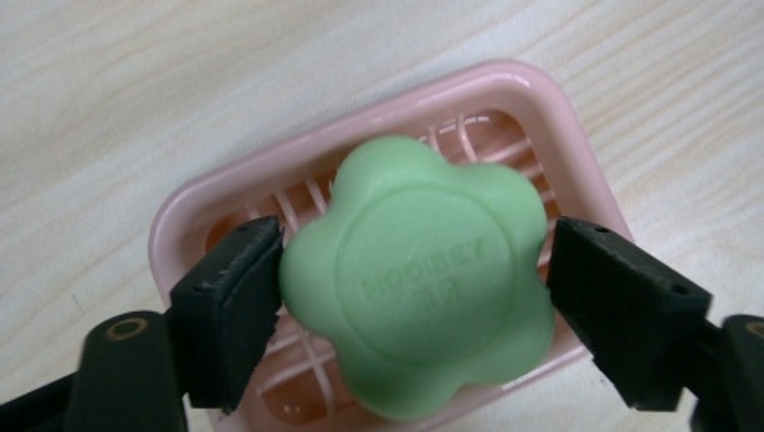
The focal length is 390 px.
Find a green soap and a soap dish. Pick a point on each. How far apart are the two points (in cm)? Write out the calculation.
Green soap: at (411, 283), depth ≈ 7.5 cm
Soap dish: at (492, 114), depth ≈ 13.5 cm
Offset across the image ≈ 5.8 cm
Depth offset = 13.5 - 7.5 = 6.0 cm
Distance = √(offset across the image² + depth offset²) = √(5.8² + 6.0²) = 8.3 cm
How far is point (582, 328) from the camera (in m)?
0.085
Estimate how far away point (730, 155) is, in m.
0.140
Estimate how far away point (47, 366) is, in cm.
12.8
